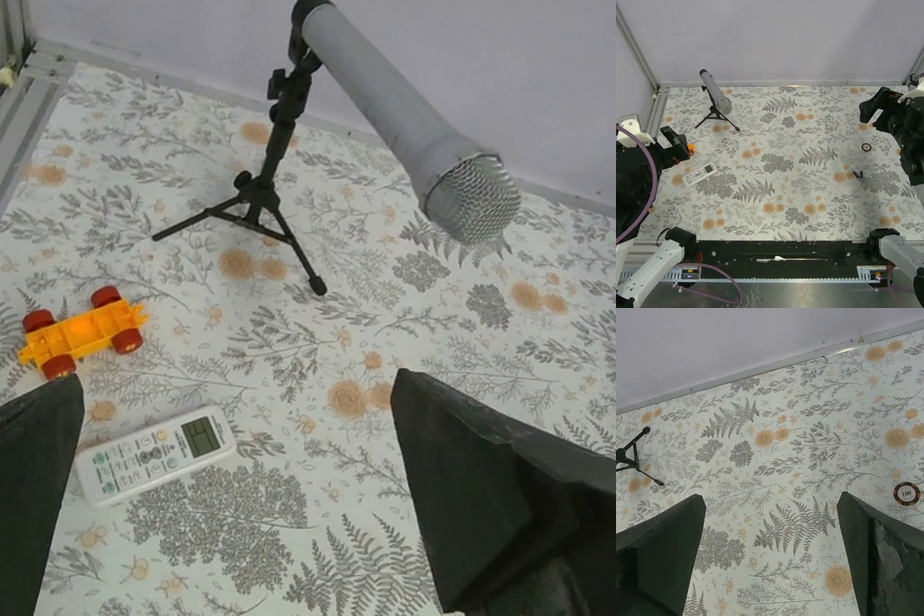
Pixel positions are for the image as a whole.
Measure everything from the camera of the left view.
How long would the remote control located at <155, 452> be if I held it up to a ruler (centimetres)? 13.0 centimetres
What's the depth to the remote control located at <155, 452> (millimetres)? 458 millimetres
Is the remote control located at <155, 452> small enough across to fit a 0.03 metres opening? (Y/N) N
